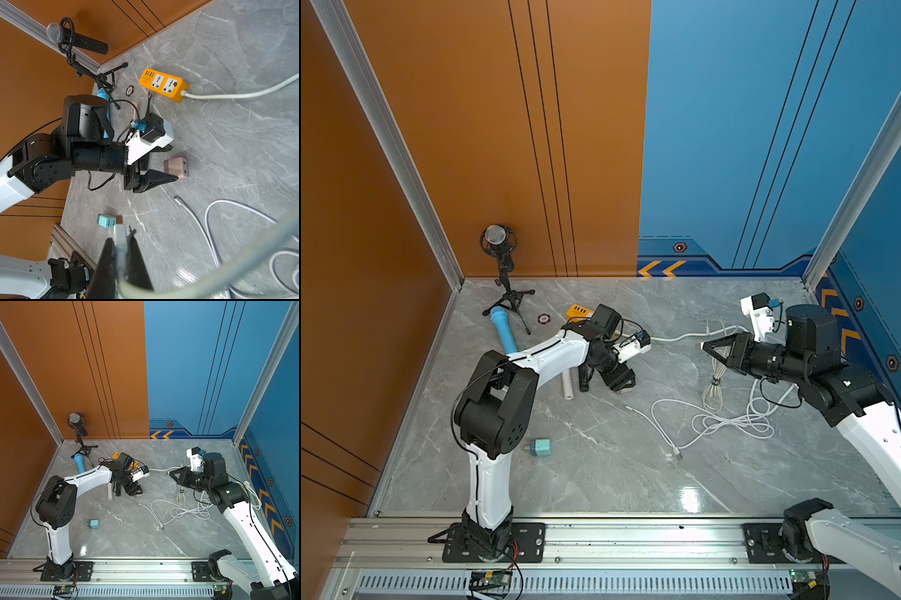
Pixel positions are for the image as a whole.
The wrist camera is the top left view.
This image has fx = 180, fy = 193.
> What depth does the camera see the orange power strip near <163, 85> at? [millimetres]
473 millimetres.
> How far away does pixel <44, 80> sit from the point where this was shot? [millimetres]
692 millimetres.
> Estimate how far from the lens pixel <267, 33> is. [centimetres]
37.2 centimetres.
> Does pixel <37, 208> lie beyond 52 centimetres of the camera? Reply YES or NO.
YES.
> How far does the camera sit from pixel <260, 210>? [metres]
0.315 metres.
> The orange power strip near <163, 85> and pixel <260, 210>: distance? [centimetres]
32.3 centimetres.
